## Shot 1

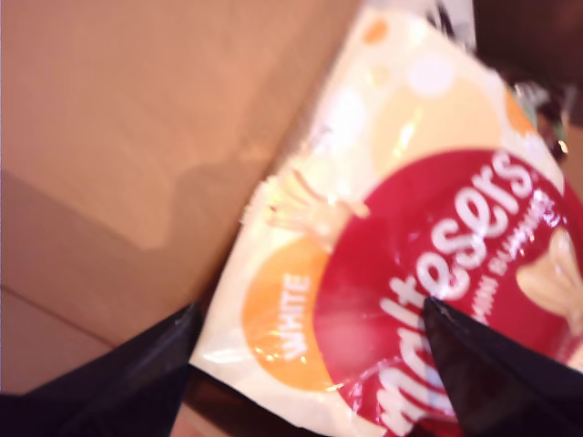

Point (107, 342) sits 13.7 cm from the camera.
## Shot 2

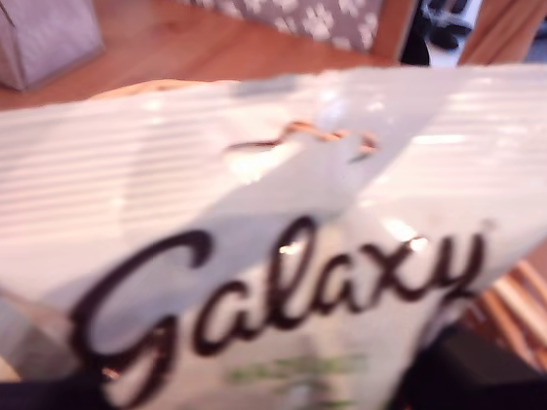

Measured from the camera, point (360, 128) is 7.6 cm away.
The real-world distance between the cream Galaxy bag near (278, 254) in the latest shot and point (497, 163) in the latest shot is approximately 4.1 cm.
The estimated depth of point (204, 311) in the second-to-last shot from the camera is 13.3 cm.
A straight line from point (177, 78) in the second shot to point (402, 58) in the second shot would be 23.6 cm long.
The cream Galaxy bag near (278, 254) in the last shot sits 7.3 cm from the camera.
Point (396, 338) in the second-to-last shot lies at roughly 12.3 cm from the camera.
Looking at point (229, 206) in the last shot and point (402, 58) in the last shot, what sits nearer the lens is point (229, 206) in the last shot.
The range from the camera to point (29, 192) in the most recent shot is 7.0 cm.
